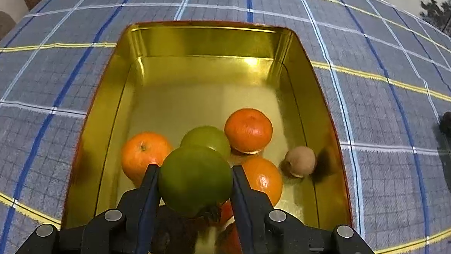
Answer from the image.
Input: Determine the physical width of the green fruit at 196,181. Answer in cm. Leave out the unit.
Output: 3.4
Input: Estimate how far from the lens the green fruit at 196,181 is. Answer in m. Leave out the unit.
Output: 0.097
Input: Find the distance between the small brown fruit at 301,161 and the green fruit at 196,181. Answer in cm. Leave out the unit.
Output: 10.2
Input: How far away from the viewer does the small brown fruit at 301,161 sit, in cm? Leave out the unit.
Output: 16.0
